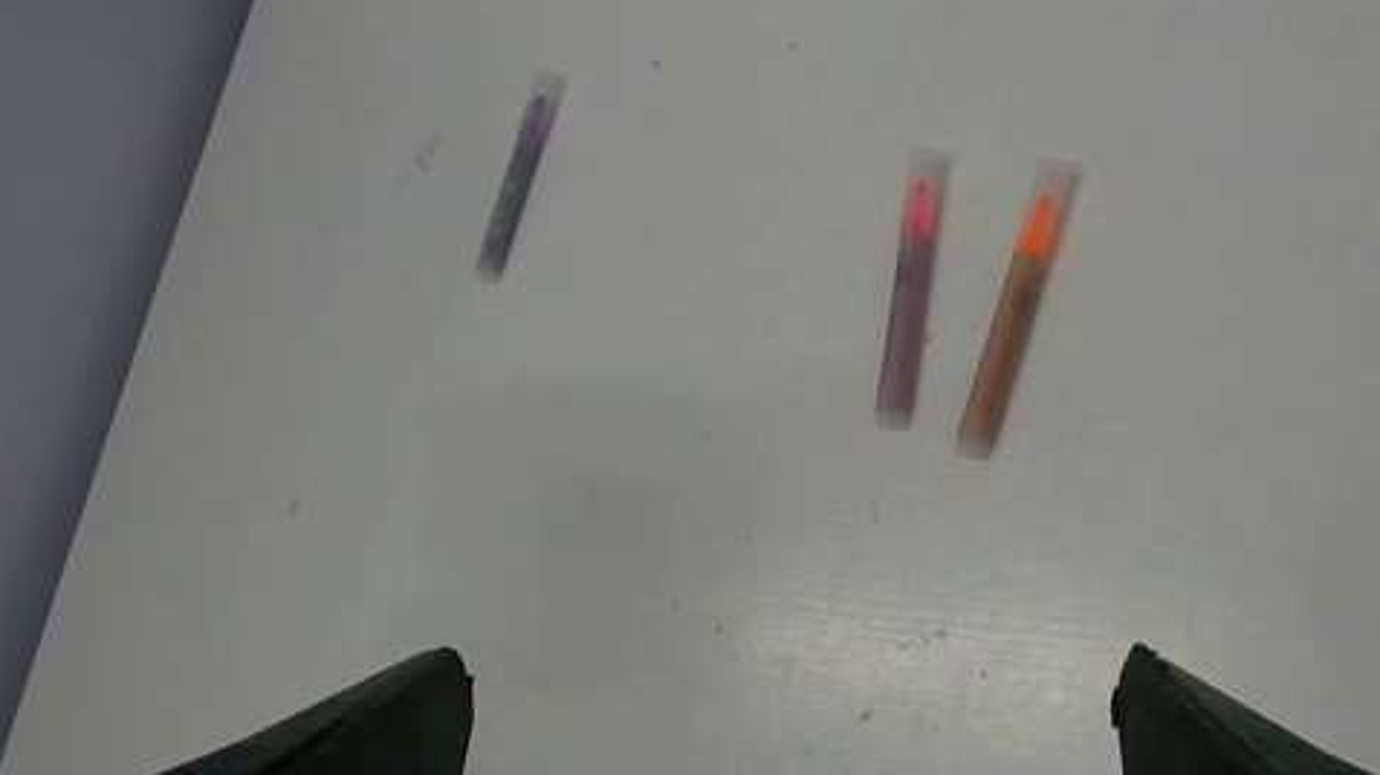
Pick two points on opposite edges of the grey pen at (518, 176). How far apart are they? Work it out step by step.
Physical span: about 12.0 cm
Endpoints: (486, 275), (554, 72)
Span in the image = sqrt((554 - 486)^2 + (275 - 72)^2) = 214 px
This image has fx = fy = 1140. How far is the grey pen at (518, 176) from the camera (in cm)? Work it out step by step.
Distance = focal length * physical span / span in the image = 1140 * 12.0 / 214 = 63.9 cm
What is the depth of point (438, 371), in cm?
59.5
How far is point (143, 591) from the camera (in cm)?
67.6
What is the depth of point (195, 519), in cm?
67.1
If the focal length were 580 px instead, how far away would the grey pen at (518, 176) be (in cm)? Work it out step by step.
Distance = focal length * physical span / span in the image = 580 * 12.0 / 214 = 32.5 cm
